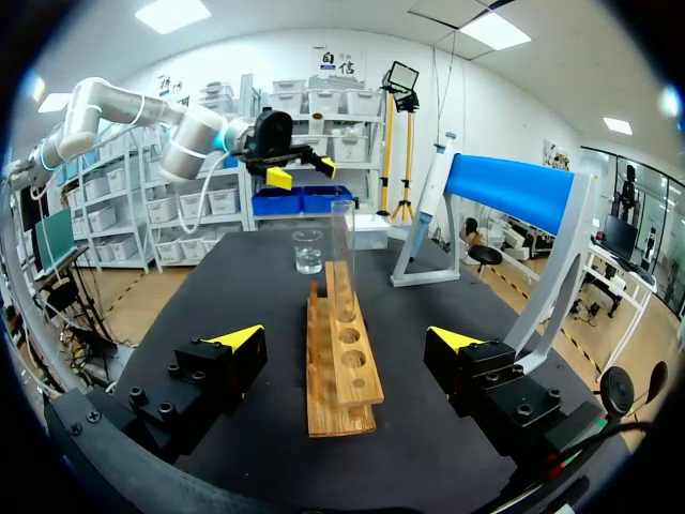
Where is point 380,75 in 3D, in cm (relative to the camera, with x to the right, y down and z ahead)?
(36.4, -192.6, 191.6)

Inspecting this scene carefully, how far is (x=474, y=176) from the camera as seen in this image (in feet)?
0.90

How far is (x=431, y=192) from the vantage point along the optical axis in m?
0.34

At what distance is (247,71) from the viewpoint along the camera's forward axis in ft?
5.49

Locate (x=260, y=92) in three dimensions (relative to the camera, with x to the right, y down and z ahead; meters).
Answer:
(-0.887, -1.621, 1.774)

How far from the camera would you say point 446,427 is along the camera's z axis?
0.568 ft

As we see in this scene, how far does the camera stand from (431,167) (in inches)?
13.12

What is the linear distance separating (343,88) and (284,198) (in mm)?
1375

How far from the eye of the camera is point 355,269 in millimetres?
523

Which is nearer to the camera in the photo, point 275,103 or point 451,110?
point 275,103

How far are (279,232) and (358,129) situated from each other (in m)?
1.24

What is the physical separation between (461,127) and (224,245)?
2906mm

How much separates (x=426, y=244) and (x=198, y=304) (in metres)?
0.62

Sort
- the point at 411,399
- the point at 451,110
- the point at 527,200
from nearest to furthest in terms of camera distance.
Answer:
the point at 527,200, the point at 411,399, the point at 451,110

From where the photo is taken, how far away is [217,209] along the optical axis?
71.71 inches

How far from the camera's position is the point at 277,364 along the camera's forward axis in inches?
10.46

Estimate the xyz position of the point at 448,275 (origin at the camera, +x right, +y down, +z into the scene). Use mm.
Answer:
(226, 55, 466)

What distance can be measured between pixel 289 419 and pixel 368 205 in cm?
208.7

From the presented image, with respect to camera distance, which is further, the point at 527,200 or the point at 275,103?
the point at 275,103

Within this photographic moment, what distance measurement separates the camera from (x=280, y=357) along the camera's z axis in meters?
0.28

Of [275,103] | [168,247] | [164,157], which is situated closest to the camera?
[164,157]

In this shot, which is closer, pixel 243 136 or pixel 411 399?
pixel 411 399

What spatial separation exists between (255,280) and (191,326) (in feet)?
0.60
